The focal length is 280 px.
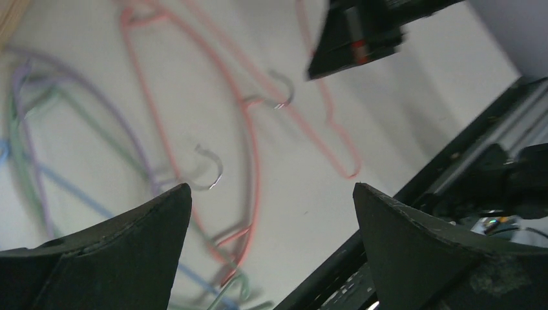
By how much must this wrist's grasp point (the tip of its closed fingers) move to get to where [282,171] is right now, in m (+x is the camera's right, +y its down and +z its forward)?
(0.012, 0.004, 0.245)

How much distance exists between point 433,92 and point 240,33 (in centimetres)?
34.6

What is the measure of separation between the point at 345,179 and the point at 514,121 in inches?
14.72

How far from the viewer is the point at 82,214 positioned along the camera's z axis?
32.7 cm

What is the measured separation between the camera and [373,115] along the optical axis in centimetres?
44.6

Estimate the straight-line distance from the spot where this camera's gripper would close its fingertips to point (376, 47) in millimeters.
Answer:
180

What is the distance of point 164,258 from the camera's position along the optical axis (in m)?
0.113

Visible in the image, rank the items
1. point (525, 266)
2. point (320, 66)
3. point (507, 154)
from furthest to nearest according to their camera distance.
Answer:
1. point (507, 154)
2. point (320, 66)
3. point (525, 266)

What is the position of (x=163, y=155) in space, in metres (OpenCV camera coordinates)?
(-0.146, -0.001, 0.360)

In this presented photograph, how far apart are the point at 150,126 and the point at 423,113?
0.432 m

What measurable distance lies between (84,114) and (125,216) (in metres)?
0.318

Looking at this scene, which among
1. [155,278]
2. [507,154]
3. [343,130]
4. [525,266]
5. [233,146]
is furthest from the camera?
[507,154]

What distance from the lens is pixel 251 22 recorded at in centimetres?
42.2

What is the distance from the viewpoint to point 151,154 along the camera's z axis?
35.7 cm

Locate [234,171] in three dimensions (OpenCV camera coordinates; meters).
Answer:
(-0.055, 0.021, 0.378)

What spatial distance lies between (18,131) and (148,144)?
0.144 m

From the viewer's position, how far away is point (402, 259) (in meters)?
0.094

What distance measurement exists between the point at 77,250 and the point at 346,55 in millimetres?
270

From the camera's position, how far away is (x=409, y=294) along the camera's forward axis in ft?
0.294

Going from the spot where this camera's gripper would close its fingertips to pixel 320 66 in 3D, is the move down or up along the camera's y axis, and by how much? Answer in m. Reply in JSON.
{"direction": "up", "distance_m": 0.117}

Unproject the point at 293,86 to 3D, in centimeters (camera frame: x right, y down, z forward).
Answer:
(2.7, -10.6, 42.0)

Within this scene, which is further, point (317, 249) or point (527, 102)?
point (527, 102)

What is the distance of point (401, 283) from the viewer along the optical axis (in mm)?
95

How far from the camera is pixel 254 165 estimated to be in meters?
0.386

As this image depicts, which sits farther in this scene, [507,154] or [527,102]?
[527,102]

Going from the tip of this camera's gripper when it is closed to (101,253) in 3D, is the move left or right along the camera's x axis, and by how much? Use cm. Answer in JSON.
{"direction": "left", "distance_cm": 4.4}

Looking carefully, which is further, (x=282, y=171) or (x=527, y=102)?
(x=527, y=102)
